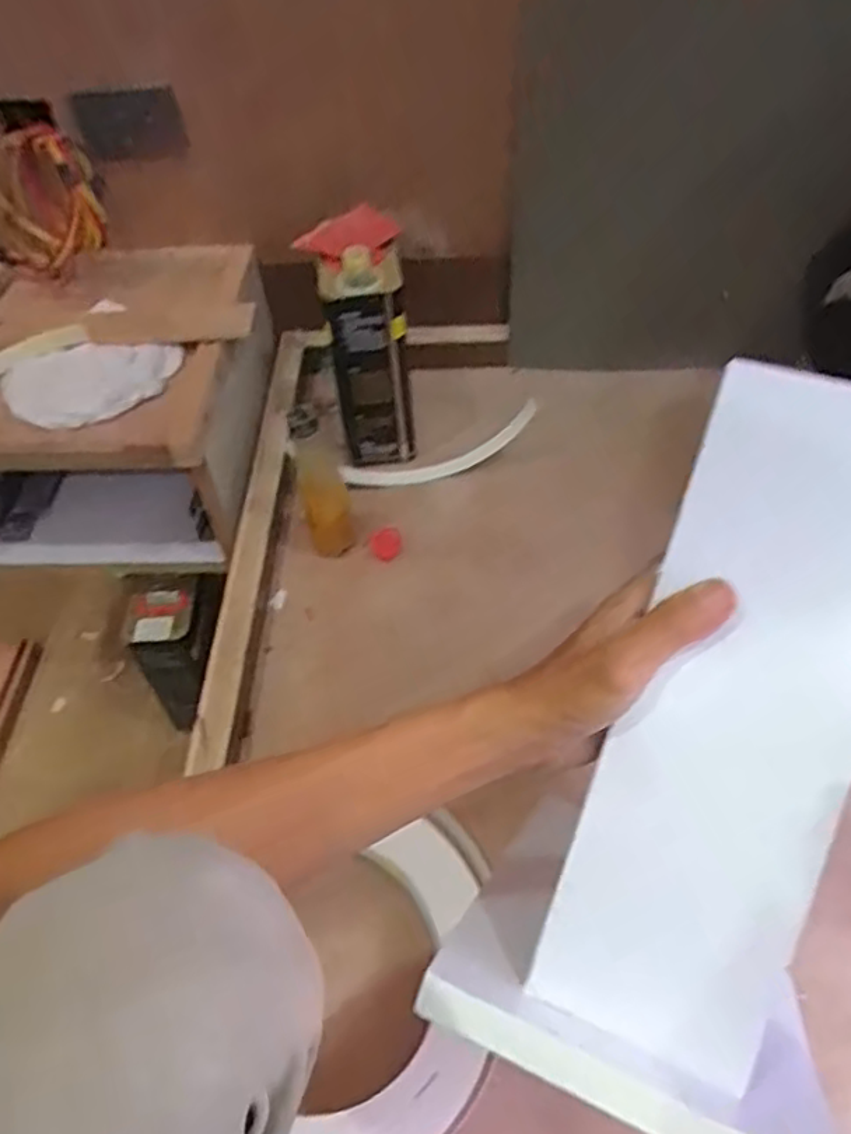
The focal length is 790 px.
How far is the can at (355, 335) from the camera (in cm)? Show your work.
Edge pixels: (340, 213), (407, 463)
Physical span ≈ 31.5 cm
Span in pixels = √((407 − 340)² + (463 − 213)²) = 259 px
Depth = focal length × physical span / span in pixels = 790 × 31.5 / 259 = 96.1 cm
